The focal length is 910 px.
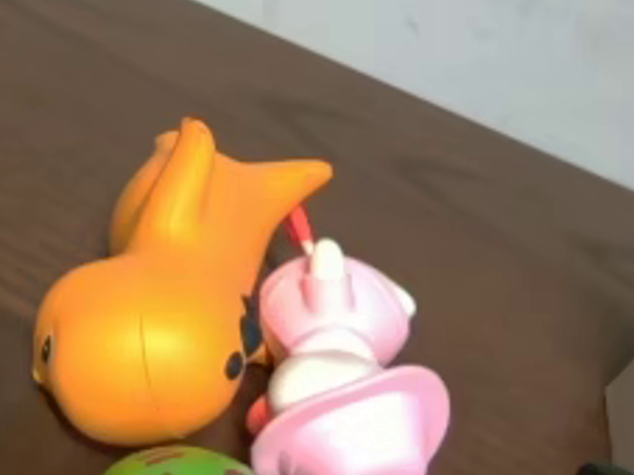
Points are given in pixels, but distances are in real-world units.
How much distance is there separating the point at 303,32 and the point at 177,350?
386mm

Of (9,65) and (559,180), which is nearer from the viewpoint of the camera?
(9,65)

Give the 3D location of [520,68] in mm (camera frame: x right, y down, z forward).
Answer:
(125, -109, 617)

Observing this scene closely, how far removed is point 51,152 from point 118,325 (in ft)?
0.56

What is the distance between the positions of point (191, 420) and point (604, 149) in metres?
0.43

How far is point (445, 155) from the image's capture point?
582 millimetres

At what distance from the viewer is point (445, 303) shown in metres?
0.46

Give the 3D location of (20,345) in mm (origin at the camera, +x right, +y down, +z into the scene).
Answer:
(-108, 40, 320)

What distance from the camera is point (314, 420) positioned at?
29.6 cm

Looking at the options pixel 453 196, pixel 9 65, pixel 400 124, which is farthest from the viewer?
pixel 400 124

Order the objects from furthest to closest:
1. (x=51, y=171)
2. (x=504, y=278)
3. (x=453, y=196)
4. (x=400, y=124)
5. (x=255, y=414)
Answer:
(x=400, y=124) > (x=453, y=196) > (x=504, y=278) > (x=51, y=171) > (x=255, y=414)

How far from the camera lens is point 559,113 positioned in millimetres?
631

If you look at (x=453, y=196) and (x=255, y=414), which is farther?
(x=453, y=196)

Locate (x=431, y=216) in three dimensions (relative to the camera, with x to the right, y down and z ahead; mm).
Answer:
(58, -12, 516)

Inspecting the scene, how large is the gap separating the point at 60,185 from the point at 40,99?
7.0 centimetres

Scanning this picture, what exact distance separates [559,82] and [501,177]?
81 millimetres

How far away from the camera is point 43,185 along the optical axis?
0.39 m

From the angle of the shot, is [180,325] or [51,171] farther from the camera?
[51,171]

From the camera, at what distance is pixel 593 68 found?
613 mm

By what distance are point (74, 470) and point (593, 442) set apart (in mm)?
235

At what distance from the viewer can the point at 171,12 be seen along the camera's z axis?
1.918 ft

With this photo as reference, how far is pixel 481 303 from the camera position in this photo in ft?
1.54

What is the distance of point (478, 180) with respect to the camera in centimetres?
57.6
